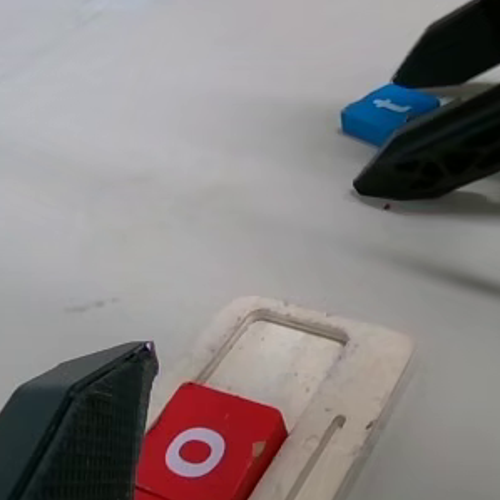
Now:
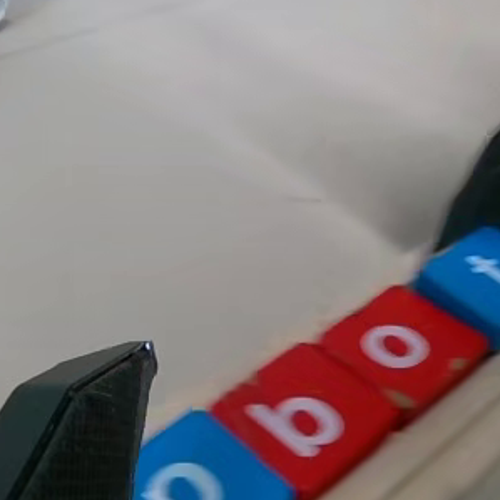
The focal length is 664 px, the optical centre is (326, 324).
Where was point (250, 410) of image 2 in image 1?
out of view
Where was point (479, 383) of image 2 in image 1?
[287, 457]
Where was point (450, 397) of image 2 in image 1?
[262, 482]
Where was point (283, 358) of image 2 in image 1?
out of view
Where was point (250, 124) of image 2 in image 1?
[28, 240]
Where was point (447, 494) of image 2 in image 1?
out of view
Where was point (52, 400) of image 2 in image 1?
on the gripper
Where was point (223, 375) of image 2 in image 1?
out of view
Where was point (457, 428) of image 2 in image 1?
out of view
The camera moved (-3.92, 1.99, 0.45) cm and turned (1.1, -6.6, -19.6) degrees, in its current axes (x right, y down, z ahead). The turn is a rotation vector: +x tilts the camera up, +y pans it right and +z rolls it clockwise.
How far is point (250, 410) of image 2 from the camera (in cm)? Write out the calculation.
Same point in image 1: out of view, so can't triangulate
Depth by eye ≈ 14.4 cm
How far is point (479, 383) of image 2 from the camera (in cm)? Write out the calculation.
Same point in image 1: (287, 457)
Lens distortion: small
Without the rotation = (287, 457) rotated by (-1.1, 6.6, 19.6) degrees = (318, 462)
Parallax in x = 318 - 479 = -161 px
Pixels from centre = 318 - 326 = -8 px
Depth = (focal length * move right - pixels from centre * move ahead) / parallax = (664 * (-3.92) - (-8) * 0.45) / (-161) = (-2602.88 - (-3.6)) / (-161) = -2599.28 / (-161) = 16.1 cm
